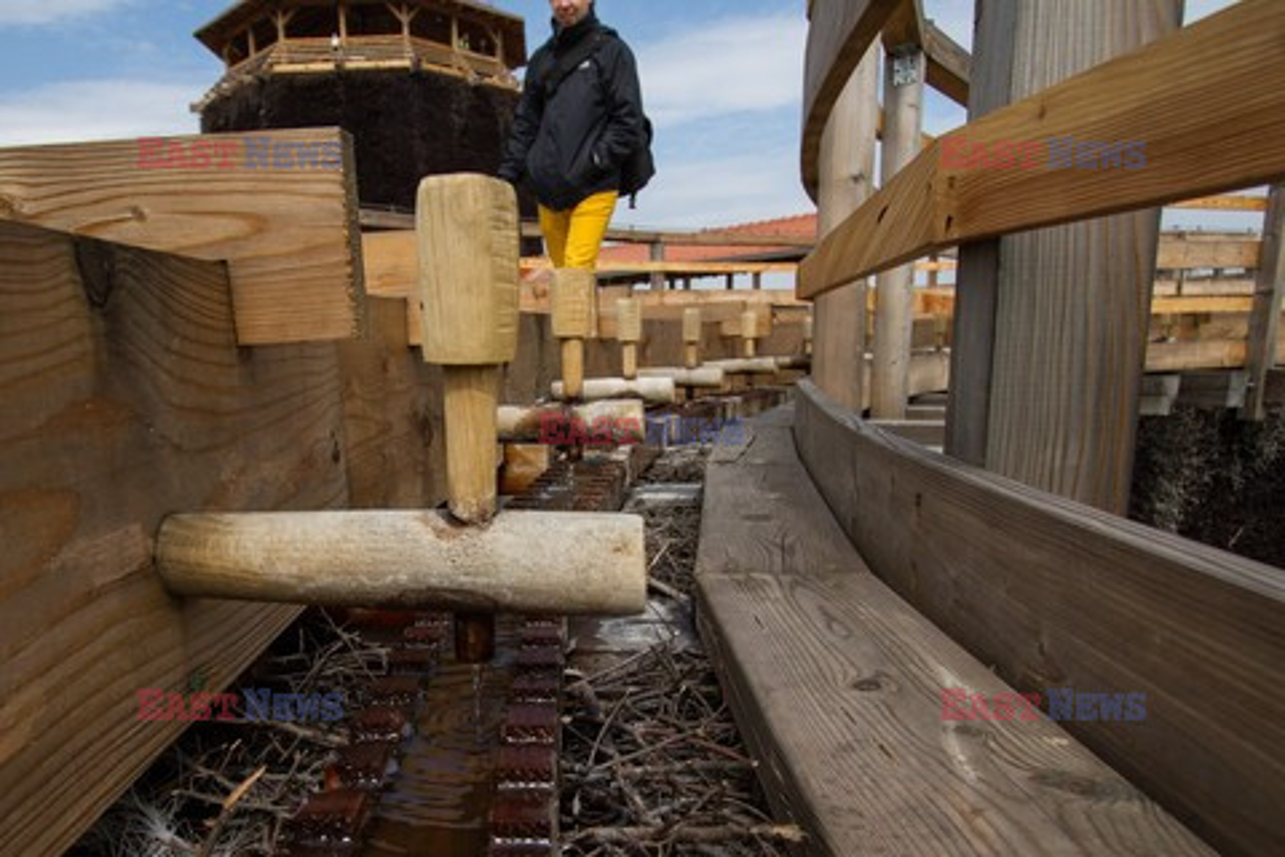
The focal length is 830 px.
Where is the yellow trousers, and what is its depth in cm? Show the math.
Position in the image: (579, 231)
Opposite edges: (552, 258), (614, 191)
Size in pixels = √((614 − 552)² + (258 − 191)²) = 91 px
True size ≈ 29.6 cm
Distance = focal length × true size ÷ size in pixels = 830 × 29.6 ÷ 91 = 270.0 cm
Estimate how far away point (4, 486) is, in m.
0.880
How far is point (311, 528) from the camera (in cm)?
98.7
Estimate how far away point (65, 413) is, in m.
0.935
